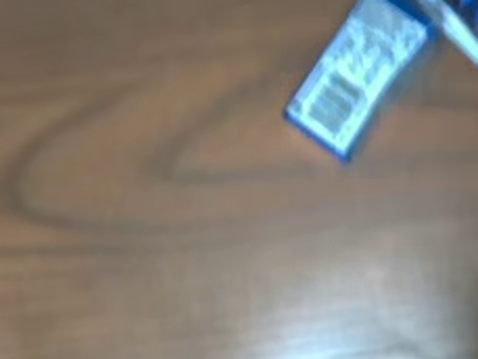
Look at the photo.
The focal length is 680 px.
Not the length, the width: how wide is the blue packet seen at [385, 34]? approx. 34mm
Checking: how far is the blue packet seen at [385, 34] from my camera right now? approx. 308mm
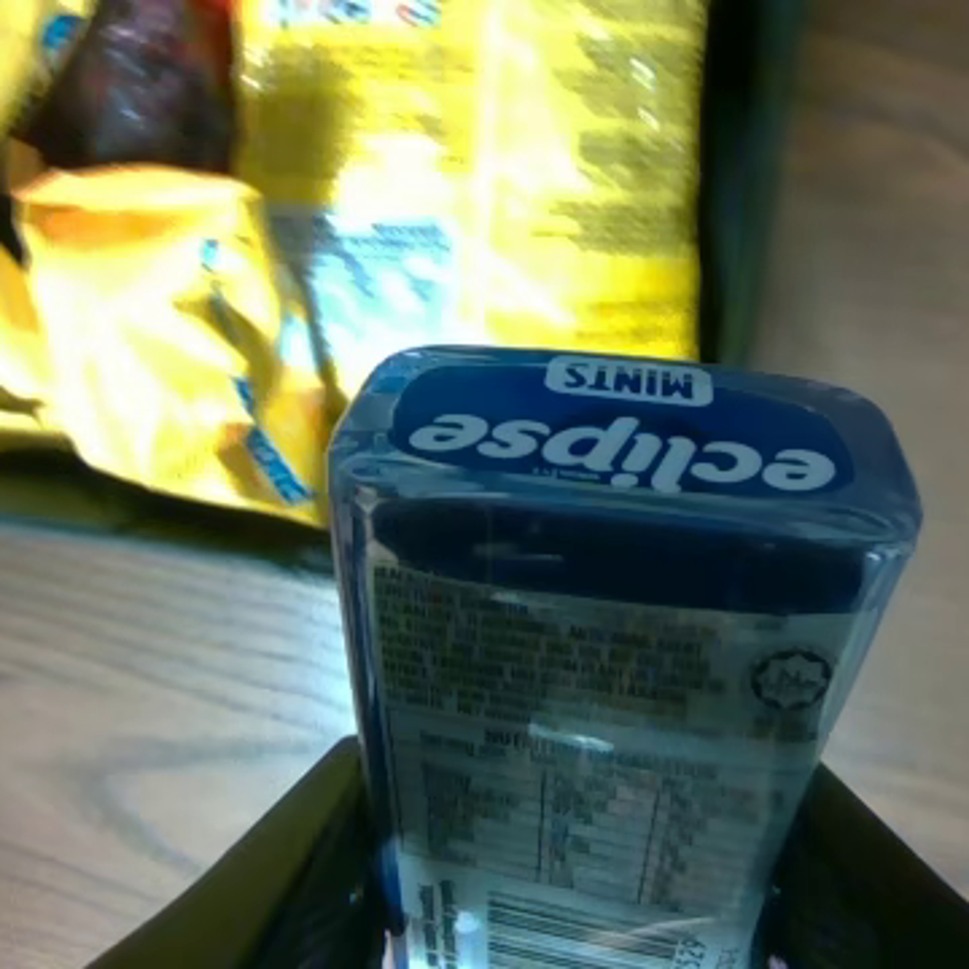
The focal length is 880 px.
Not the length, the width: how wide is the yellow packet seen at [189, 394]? approx. 46mm
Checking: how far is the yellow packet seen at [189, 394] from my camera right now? approx. 158mm
